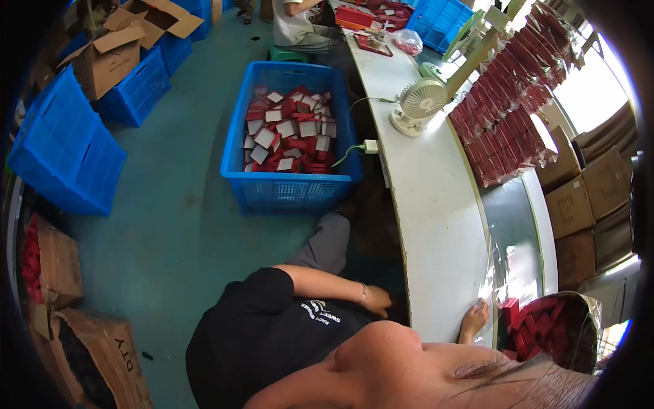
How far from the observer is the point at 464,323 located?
0.47 meters

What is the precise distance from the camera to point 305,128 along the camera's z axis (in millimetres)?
1081

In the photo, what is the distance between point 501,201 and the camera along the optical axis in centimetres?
73.1

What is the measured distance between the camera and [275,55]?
1.21 metres

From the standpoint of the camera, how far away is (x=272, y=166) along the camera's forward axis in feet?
3.44

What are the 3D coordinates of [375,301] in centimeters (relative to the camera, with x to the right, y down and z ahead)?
(12.9, 25.5, 50.7)

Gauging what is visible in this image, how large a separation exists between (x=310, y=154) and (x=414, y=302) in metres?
0.90

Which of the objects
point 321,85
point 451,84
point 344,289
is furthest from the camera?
point 321,85

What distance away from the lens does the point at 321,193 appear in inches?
39.14

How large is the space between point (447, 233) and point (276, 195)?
0.75 meters

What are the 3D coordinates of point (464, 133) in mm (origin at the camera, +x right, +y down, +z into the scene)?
(617, -320, 760)

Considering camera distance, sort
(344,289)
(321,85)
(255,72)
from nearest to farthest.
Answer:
1. (344,289)
2. (255,72)
3. (321,85)

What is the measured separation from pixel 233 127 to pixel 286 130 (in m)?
0.34

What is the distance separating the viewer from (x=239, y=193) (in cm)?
92.8

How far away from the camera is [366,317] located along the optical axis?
1.699 ft

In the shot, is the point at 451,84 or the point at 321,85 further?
the point at 321,85

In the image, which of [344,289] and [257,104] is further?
[257,104]

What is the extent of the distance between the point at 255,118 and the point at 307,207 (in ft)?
1.90

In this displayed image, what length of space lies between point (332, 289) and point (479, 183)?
2.393 ft

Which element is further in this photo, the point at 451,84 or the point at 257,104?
the point at 257,104

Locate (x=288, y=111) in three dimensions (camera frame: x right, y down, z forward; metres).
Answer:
(-0.209, -0.513, 1.072)

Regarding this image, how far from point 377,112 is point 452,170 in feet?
1.18

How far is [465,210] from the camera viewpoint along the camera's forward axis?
638 mm
